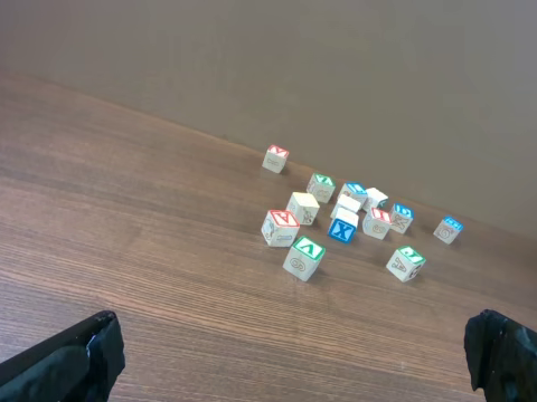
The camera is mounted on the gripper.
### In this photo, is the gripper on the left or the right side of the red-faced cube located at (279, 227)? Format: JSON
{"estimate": "right"}

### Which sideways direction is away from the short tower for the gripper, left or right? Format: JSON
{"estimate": "left"}

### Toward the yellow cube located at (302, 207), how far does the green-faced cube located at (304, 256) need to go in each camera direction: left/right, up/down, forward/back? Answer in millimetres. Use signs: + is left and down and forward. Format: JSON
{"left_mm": 2, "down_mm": -49, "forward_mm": 84}

